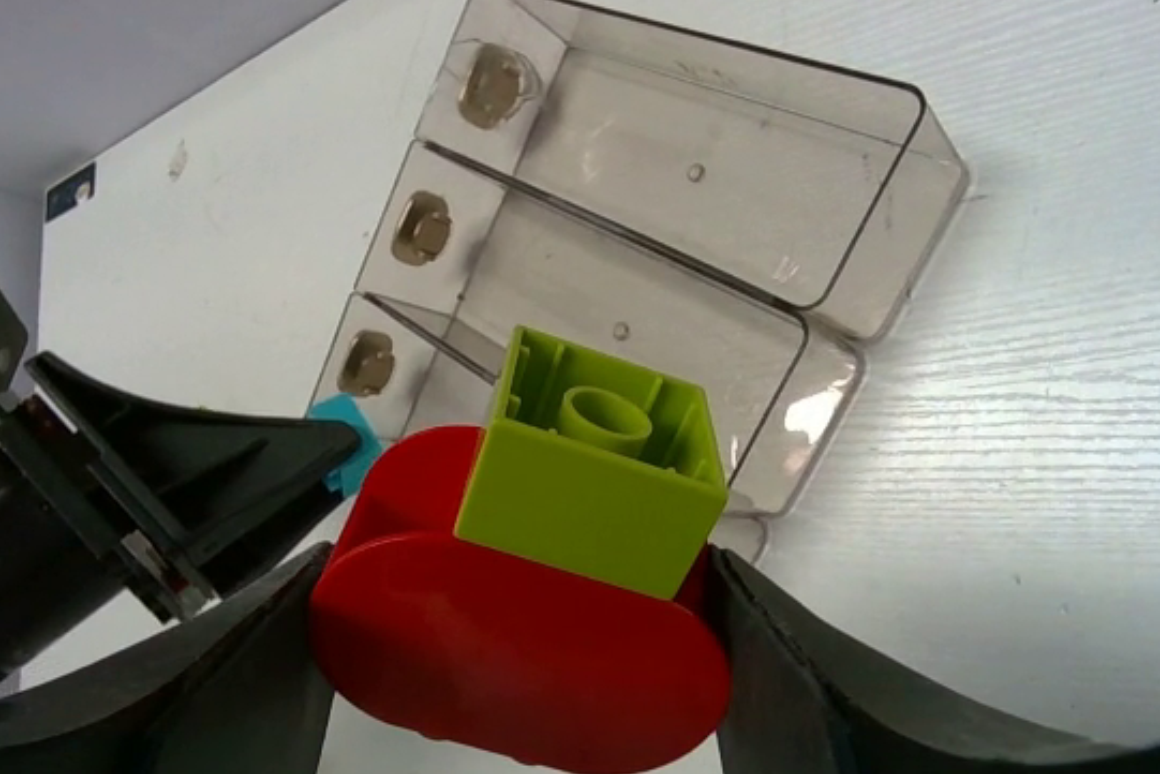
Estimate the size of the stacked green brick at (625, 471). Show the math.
Physical size ≈ 3.1 cm
Opposite edges: (487, 430), (725, 502)
Size in pixels = √((725 − 487)² + (502 − 430)²) = 249 px
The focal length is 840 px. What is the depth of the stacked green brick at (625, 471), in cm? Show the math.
Depth = focal length × physical size / size in pixels = 840 × 3.1 / 249 = 10.5 cm
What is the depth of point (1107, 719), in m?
0.271
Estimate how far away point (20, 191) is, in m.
0.861
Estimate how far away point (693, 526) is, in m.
0.109
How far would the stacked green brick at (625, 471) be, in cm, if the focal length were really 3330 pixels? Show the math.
Depth = focal length × physical size / size in pixels = 3330 × 3.1 / 249 = 41.5 cm
